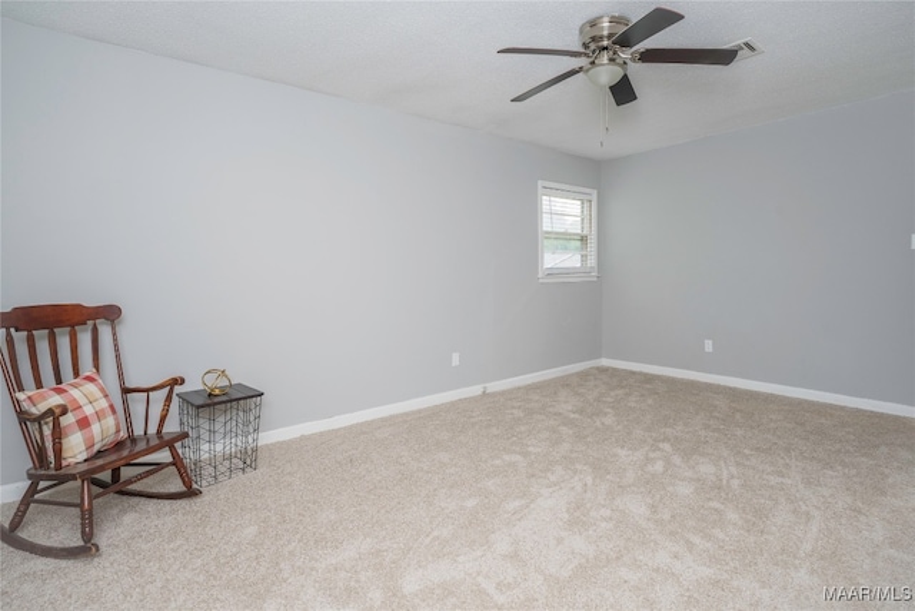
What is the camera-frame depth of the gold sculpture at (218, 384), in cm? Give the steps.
Edge pixels: (201, 382), (232, 382)
True span parallel to the image plane ≈ 18.6 cm
Span in the image = 232 − 201 = 31 px
Focal length ≈ 460 px
Depth = focal length × true span ÷ span in the image = 460 × 18.6 ÷ 31 = 276.0 cm
